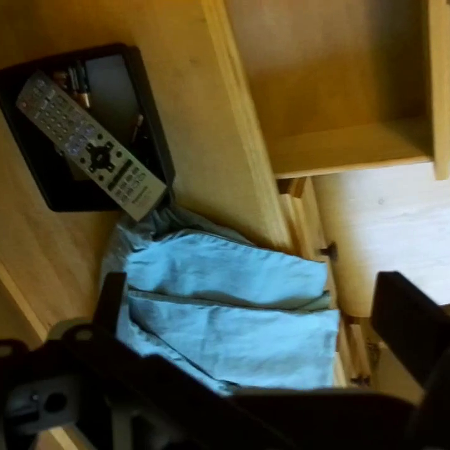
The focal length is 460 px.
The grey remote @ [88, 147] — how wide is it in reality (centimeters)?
4.9
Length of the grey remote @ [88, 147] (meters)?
0.190
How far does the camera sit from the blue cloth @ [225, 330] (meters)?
0.589
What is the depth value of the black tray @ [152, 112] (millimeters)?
465
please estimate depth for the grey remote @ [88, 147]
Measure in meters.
0.465
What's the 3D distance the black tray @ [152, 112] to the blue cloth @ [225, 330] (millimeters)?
292
